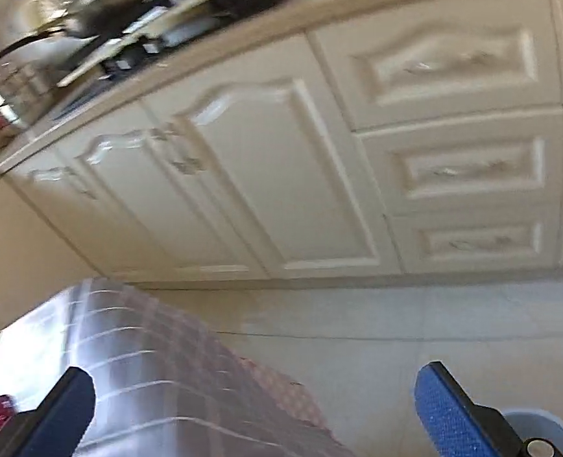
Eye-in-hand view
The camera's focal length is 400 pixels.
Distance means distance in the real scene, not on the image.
Can you estimate how far pixel (107, 218) is from pixel (551, 23)?

1280 mm.

What's the camera depth reading for pixel (551, 23)?

448 mm.

Estimate how far from the lens pixel (393, 446) is.

795 mm.

